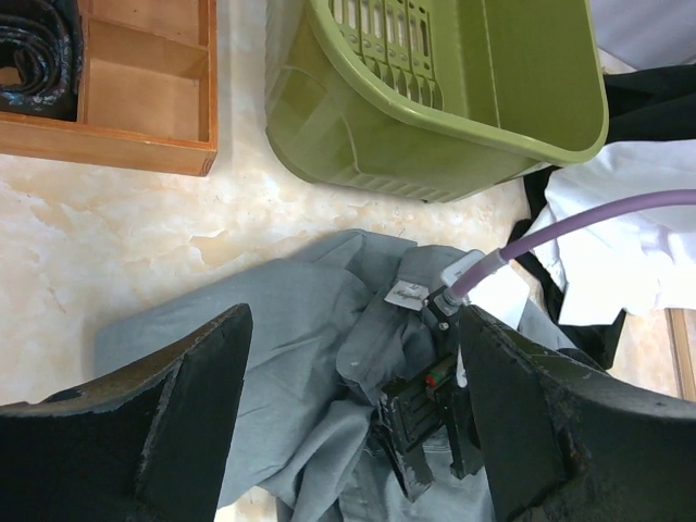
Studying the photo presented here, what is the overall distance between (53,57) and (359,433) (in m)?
0.33

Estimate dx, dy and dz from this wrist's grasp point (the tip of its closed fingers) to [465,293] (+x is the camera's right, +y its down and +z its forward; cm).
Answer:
(6.5, -0.1, 10.1)

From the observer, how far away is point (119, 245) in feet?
1.03

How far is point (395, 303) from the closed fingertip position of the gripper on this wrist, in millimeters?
186

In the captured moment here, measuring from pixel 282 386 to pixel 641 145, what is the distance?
410mm

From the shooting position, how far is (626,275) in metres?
0.53

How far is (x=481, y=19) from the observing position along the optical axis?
1.692 feet

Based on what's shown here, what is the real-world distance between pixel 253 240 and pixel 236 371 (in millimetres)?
242

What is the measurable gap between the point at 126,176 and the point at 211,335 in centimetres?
26.7

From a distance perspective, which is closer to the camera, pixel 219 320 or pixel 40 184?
pixel 219 320

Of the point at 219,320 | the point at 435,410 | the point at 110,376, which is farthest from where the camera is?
the point at 435,410

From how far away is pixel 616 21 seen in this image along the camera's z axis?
0.72 metres

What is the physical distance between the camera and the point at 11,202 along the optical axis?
28.7 centimetres

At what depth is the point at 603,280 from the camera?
0.52m

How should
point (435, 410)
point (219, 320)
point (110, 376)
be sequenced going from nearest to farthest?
point (110, 376) → point (219, 320) → point (435, 410)

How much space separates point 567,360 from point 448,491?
292 millimetres

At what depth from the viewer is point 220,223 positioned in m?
0.35

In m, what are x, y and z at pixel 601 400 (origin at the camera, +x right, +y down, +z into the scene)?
(0.040, 0.022, 0.068)

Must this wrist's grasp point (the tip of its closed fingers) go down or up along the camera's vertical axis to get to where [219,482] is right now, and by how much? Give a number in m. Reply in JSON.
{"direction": "down", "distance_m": 0.041}

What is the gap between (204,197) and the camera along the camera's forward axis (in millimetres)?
351

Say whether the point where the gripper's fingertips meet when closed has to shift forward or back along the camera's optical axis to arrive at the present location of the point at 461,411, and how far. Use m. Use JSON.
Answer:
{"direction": "forward", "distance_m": 0.125}

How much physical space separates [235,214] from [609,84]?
550mm

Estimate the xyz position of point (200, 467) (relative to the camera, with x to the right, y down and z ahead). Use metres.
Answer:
(-0.037, 0.049, 0.102)

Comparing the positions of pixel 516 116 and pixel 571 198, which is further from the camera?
pixel 571 198

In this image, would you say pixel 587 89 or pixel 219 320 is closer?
pixel 219 320

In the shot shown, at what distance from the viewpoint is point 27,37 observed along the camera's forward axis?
27.8cm

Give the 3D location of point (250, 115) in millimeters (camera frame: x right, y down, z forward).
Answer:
(-94, -134, 388)
